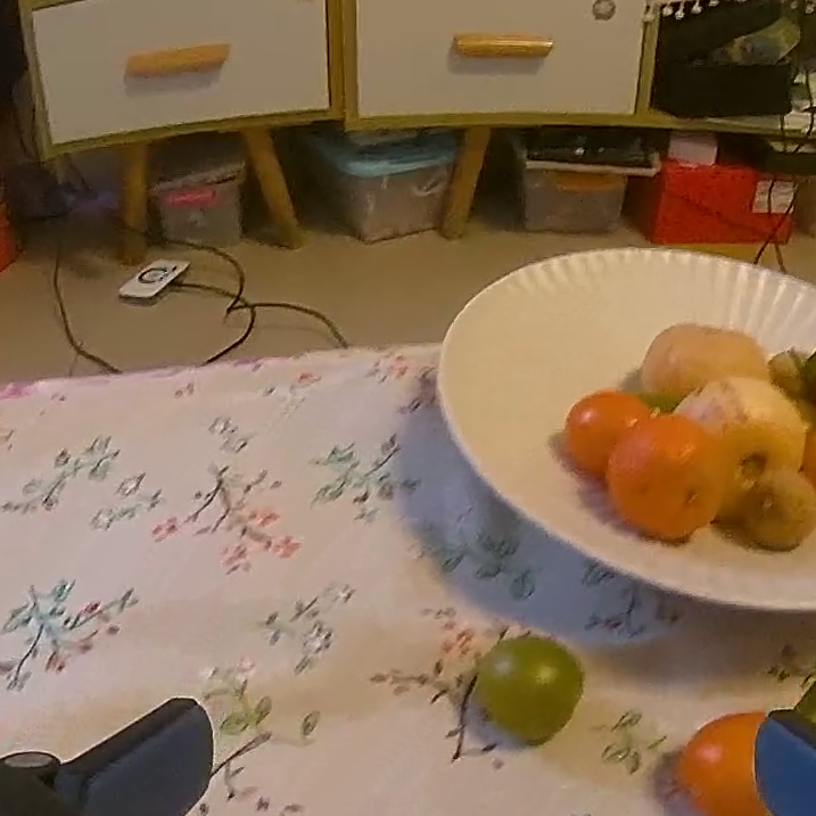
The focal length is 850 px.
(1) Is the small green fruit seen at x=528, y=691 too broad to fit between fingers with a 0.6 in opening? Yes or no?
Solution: yes
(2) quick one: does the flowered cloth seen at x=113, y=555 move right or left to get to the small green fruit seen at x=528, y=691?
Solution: right
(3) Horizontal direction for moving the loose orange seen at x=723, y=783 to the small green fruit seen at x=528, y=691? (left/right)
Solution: left
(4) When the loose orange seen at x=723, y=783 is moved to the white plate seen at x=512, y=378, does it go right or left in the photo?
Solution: left
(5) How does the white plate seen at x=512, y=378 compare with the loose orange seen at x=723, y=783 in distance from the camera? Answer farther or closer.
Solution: farther
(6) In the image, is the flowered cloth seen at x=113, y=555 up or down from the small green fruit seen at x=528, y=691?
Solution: up
